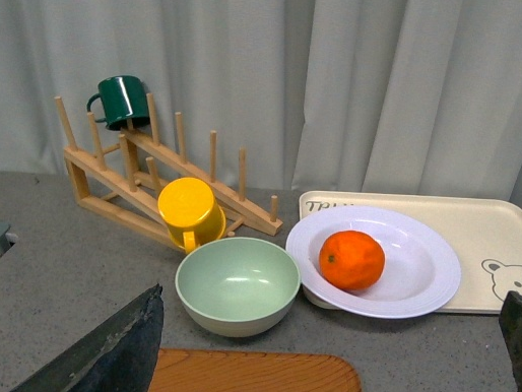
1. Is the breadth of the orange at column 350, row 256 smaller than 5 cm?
No
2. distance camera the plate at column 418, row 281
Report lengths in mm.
543 mm
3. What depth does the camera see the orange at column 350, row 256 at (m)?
0.482 m
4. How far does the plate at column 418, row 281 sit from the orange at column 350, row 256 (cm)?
12.4 cm
